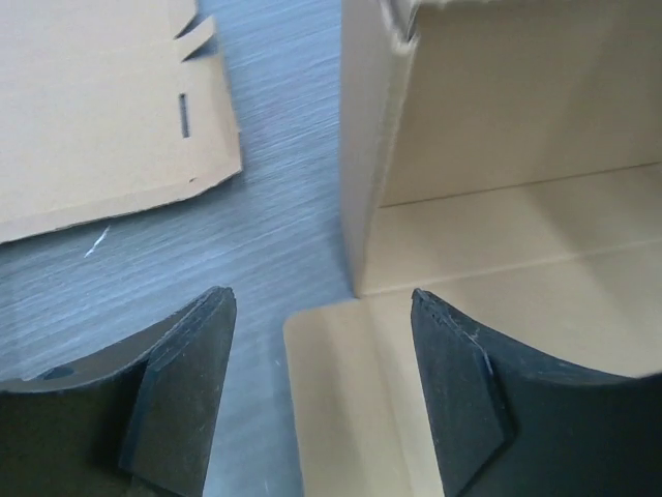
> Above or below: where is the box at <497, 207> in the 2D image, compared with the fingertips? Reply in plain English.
The box at <497, 207> appears above the fingertips in the 2D image.
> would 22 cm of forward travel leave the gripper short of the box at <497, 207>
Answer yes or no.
No
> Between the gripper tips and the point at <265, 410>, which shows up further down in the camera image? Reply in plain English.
In the camera image, the point at <265, 410> appears further down.
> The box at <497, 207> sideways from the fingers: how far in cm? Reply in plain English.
11.6 cm right or so.
